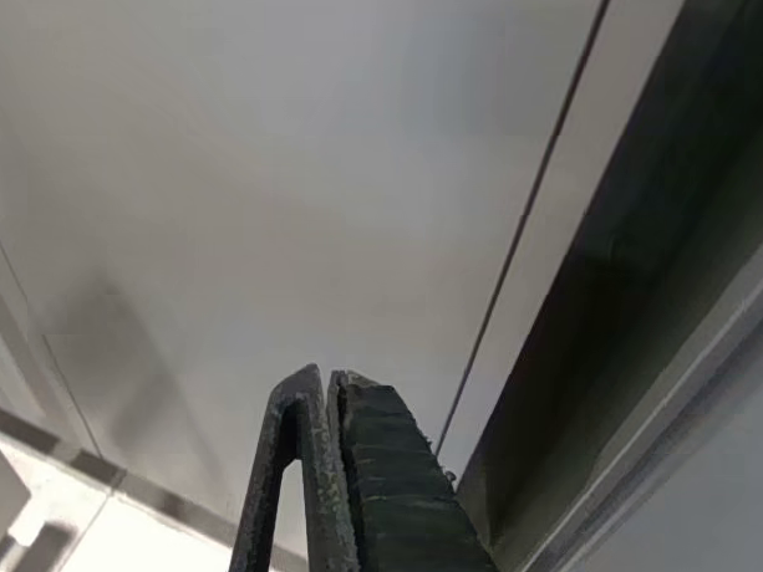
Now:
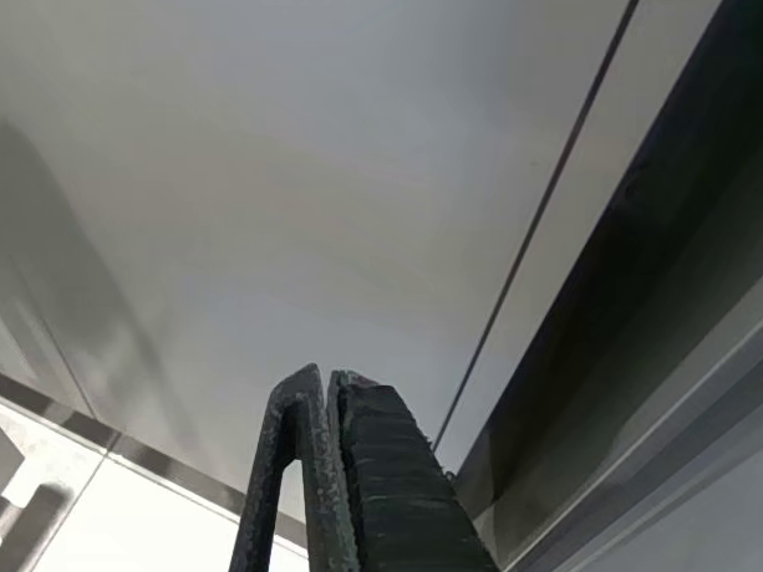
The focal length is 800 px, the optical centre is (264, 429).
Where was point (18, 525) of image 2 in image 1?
[23, 563]
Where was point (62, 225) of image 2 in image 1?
[75, 262]
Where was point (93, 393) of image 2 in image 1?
[101, 432]
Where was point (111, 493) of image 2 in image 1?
[117, 532]
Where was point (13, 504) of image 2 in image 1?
[18, 542]
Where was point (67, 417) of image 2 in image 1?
[74, 456]
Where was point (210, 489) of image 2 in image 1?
[221, 528]
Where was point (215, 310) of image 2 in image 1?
[219, 341]
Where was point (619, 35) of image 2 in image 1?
[580, 70]
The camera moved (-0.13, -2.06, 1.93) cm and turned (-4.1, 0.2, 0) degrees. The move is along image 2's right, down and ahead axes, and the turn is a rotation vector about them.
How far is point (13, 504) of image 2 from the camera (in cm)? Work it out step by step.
Same point in image 1: (18, 542)
Lens distortion: small
Without the rotation = (18, 542) rotated by (4.1, -0.2, 0) degrees = (17, 484)
Parallax in y = 484 - 504 = -20 px
Pixels from centre = 484 - 429 = 55 px
Depth = (focal length × move down - pixels from centre × move ahead) / parallax = (800 × (-2.06) - 55 × 1.93) / (-20) = (-1648 - 106.15) / (-20) = -1754.15 / (-20) = 87.7 cm
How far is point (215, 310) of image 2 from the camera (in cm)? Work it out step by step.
Same point in image 1: (219, 341)
Lens distortion: small
Without the rotation = (219, 341) rotated by (4.1, -0.2, 0) degrees = (216, 282)
Parallax in y = 282 - 310 = -28 px
Pixels from centre = 282 - 429 = -147 px
Depth = (focal length × move down - pixels from centre × move ahead) / parallax = (800 × (-2.06) - (-147) × 1.93) / (-28) = (-1648 - (-283.71)) / (-28) = -1364.29 / (-28) = 48.7 cm
